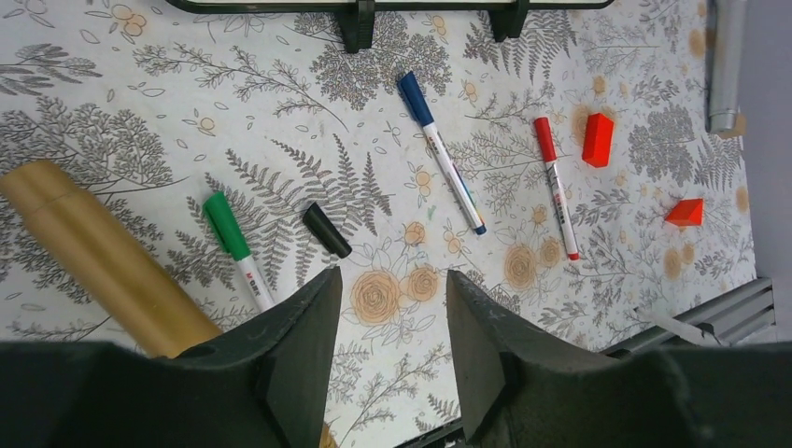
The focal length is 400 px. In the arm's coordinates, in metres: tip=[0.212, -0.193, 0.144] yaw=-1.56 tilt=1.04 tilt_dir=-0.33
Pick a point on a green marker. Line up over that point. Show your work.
Green marker: pixel (236, 245)
Spot straight below the gripper: (294, 269)
Gap right in the picture ≈ -0.037 m
Gap up in the picture ≈ 0.015 m
Picture right, in the arm's axes = (cos(yaw), sin(yaw)) = (cos(-1.56), sin(-1.56)) = (0.011, -1.000)
Picture up, in the arm's axes = (-sin(yaw), cos(yaw)) = (1.000, 0.011)
Move = gap right · picture right + gap up · picture up = -0.037 · (0.011, -1.000) + 0.015 · (1.000, 0.011) = (0.015, 0.037) m
Goal = tip + move = (0.212, -0.193) + (0.015, 0.037) = (0.227, -0.156) m
Length of the move = √(0.015² + 0.037²) = 0.040 m
Lined up to begin with (within 0.02 m)? 0.040 ≥ 0.02, so no
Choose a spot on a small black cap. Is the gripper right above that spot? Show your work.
Small black cap: pixel (327, 230)
Spot straight below the gripper: (294, 269)
Gap right in the picture ≈ 0.019 m
Gap up in the picture ≈ 0.026 m
Picture right, in the arm's axes = (cos(yaw), sin(yaw)) = (cos(-1.56), sin(-1.56)) = (0.011, -1.000)
Picture up, in the arm's axes = (-sin(yaw), cos(yaw)) = (1.000, 0.011)
Move = gap right · picture right + gap up · picture up = 0.019 · (0.011, -1.000) + 0.026 · (1.000, 0.011) = (0.026, -0.019) m
Goal = tip + move = (0.212, -0.193) + (0.026, -0.019) = (0.238, -0.212) m
Length of the move = √(0.026² + (-0.019)²) = 0.032 m
Lined up (within 0.02 m)? 0.032 ≥ 0.02, so no
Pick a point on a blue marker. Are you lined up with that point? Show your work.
Blue marker: pixel (443, 160)
Spot straight below the gripper: (294, 269)
Gap right in the picture ≈ 0.114 m
Gap up in the picture ≈ 0.085 m
Picture right, in the arm's axes = (cos(yaw), sin(yaw)) = (cos(-1.56), sin(-1.56)) = (0.011, -1.000)
Picture up, in the arm's axes = (-sin(yaw), cos(yaw)) = (1.000, 0.011)
Move = gap right · picture right + gap up · picture up = 0.114 · (0.011, -1.000) + 0.085 · (1.000, 0.011) = (0.086, -0.113) m
Goal = tip + move = (0.212, -0.193) + (0.086, -0.113) = (0.298, -0.306) m
Length of the move = √(0.086² + (-0.113)²) = 0.142 m
Lined up (within 0.02 m)? 0.142 ≥ 0.02, so no
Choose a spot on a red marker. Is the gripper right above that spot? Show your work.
Red marker: pixel (557, 188)
Spot straight below the gripper: (294, 269)
Gap right in the picture ≈ 0.247 m
Gap up in the picture ≈ 0.074 m
Picture right, in the arm's axes = (cos(yaw), sin(yaw)) = (cos(-1.56), sin(-1.56)) = (0.011, -1.000)
Picture up, in the arm's axes = (-sin(yaw), cos(yaw)) = (1.000, 0.011)
Move = gap right · picture right + gap up · picture up = 0.247 · (0.011, -1.000) + 0.074 · (1.000, 0.011) = (0.077, -0.246) m
Goal = tip + move = (0.212, -0.193) + (0.077, -0.246) = (0.289, -0.439) m
Length of the move = √(0.077² + (-0.246)²) = 0.258 m
Lined up (within 0.02 m)? 0.258 ≥ 0.02, so no
